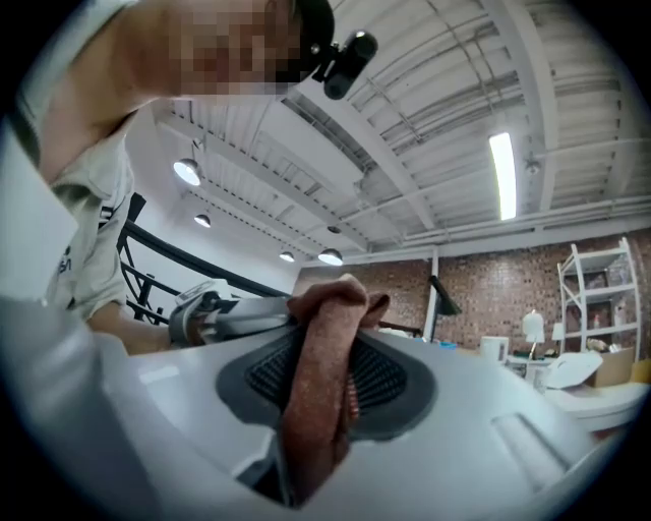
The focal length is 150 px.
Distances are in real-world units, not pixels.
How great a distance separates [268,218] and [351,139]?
357.5 centimetres

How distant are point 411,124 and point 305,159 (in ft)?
4.80

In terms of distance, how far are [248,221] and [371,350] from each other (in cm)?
596.3

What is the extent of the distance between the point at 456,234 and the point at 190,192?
7406 mm

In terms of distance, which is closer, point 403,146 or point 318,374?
point 318,374

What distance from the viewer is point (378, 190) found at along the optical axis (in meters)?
2.47

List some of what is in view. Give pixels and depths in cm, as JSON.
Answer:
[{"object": "reddish-brown cloth", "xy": [317, 392], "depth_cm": 6.7}]

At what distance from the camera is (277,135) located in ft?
5.74

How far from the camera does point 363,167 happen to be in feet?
6.69

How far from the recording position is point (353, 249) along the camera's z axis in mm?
4865

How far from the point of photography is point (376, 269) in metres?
3.84

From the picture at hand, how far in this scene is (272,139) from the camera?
1920 mm

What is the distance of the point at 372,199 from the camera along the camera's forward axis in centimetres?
259.1

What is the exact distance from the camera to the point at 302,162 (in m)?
2.20

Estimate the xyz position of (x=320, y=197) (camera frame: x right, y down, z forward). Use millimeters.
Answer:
(-116, -1212, 3180)

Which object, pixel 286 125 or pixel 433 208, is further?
pixel 433 208

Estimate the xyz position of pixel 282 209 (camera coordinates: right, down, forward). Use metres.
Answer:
(-1.200, -1.234, 4.006)

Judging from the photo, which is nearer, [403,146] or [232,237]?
[403,146]
